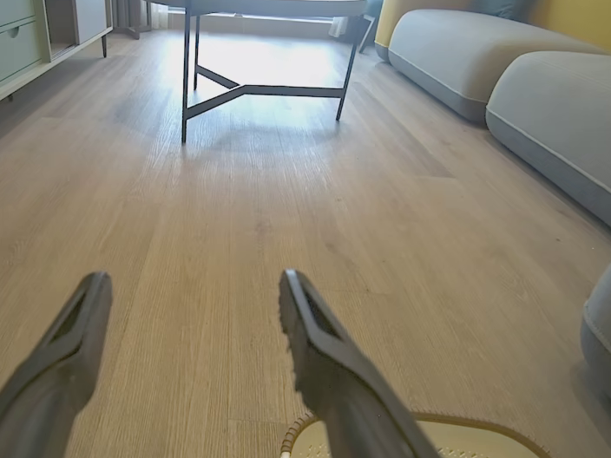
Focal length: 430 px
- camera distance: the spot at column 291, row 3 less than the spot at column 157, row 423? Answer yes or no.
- no
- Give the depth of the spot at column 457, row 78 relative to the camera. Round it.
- 201 cm, roughly.
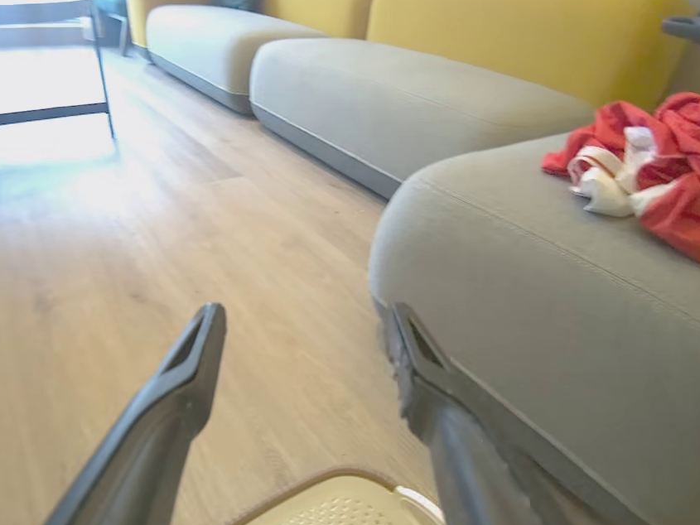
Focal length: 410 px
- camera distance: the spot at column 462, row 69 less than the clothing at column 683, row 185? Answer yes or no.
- no
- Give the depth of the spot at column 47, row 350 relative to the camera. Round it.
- 65 cm, roughly.
